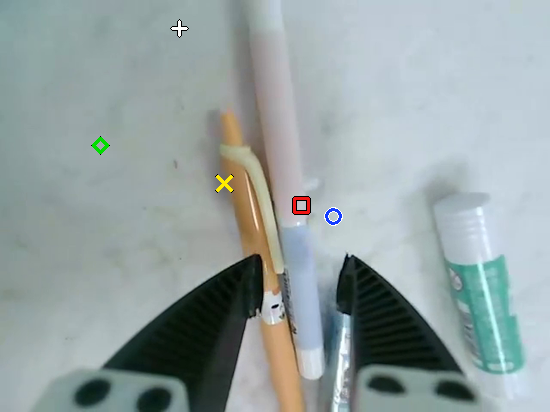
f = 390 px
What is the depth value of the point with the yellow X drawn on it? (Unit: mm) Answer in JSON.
{"result_mm": 141}
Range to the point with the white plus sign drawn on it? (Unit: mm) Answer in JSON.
{"result_mm": 130}
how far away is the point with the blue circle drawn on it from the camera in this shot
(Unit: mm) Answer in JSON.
{"result_mm": 147}
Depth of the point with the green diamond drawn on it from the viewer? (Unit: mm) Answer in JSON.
{"result_mm": 135}
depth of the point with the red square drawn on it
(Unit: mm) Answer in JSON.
{"result_mm": 134}
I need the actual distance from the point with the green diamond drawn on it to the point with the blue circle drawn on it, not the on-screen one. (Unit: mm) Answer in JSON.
{"result_mm": 87}
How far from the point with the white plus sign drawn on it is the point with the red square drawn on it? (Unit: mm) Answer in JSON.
{"result_mm": 72}
